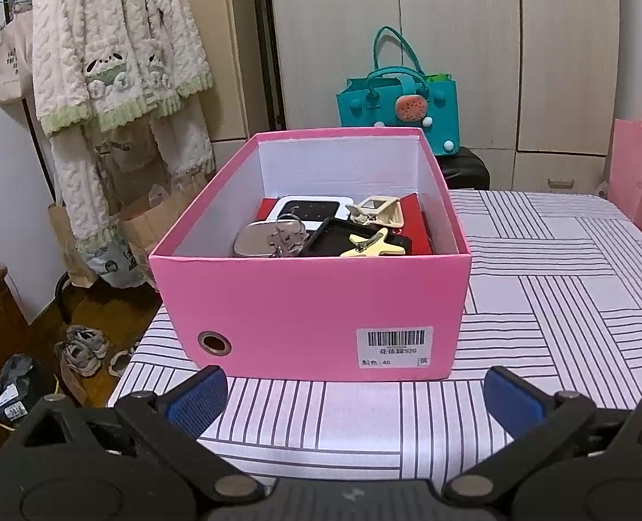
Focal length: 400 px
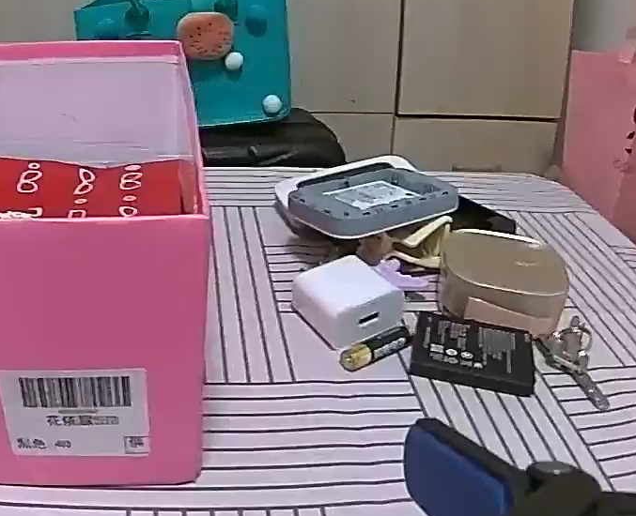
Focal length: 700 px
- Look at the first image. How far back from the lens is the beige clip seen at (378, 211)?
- 0.413 metres
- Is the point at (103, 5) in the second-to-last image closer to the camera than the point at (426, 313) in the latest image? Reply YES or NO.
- NO
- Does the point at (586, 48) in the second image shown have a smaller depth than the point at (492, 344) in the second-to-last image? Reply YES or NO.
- NO
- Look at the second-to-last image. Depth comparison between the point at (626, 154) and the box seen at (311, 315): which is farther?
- the point at (626, 154)
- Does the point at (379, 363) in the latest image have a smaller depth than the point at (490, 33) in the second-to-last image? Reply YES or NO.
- YES
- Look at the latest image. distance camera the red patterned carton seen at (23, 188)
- 0.420 metres
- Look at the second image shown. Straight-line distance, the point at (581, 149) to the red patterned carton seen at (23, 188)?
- 0.928 metres
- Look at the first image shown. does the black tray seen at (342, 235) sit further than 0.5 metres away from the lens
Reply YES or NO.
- NO
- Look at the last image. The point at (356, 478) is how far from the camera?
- 0.271 metres
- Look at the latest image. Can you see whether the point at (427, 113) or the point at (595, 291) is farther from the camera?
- the point at (427, 113)
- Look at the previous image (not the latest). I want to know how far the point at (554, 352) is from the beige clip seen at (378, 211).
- 0.224 metres
